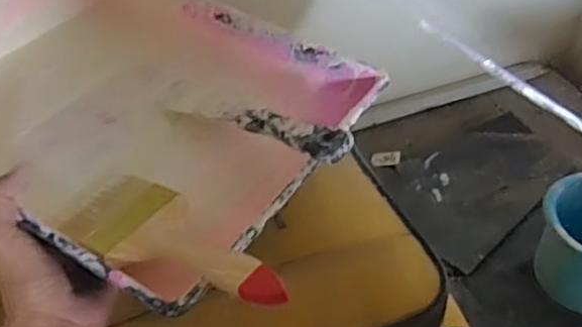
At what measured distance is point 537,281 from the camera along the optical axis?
0.80 meters

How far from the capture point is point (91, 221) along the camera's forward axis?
1.379ft

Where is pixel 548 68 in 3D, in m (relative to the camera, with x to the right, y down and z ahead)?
(0.456, -0.169, 1.085)

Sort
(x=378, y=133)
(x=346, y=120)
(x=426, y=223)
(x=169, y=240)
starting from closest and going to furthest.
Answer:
(x=169, y=240), (x=346, y=120), (x=426, y=223), (x=378, y=133)

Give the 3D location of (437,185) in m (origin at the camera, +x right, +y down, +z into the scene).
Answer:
(0.215, 0.032, 0.901)

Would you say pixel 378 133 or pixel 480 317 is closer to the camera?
pixel 480 317

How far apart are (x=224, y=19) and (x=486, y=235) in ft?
1.58

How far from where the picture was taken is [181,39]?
611 mm

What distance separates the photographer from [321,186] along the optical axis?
1.720 feet

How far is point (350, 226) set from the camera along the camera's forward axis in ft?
1.65

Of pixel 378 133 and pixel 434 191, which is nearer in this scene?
pixel 434 191

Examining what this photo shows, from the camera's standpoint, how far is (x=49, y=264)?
1.264 feet

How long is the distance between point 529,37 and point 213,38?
651 mm

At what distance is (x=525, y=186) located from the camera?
894 mm

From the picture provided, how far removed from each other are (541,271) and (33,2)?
2.211 ft

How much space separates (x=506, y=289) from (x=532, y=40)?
1.528 feet

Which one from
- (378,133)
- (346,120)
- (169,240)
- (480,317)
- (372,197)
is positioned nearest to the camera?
(169,240)

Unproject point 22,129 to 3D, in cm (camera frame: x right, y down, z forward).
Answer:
(-22.4, -2.8, 52.1)

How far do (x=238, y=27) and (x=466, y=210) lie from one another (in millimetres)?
461

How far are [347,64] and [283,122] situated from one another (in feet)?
0.36

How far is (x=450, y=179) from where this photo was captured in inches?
35.68

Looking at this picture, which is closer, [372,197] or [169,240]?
[169,240]

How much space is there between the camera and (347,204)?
0.52m
